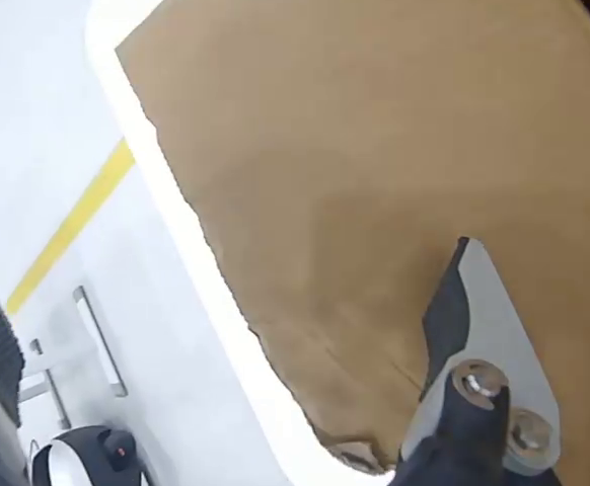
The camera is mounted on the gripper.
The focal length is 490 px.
Q: Check which of point (575, 80) and point (83, 210) is farther from the camera.
A: Point (83, 210)
Q: Check which of point (269, 162) and point (458, 288) is farther from the camera.
A: Point (269, 162)
Q: Give me the range from the camera to point (242, 58). Answer in millimeters.
A: 140 mm
